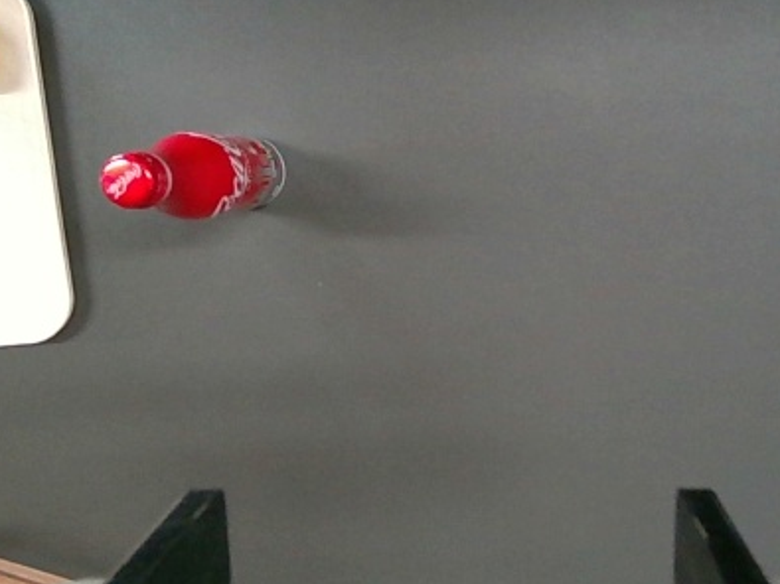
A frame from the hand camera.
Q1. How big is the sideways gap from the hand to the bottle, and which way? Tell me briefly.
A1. Roughly 0.155 m to the left for the bottle.

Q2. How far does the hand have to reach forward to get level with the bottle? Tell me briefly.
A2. About 0.272 m.

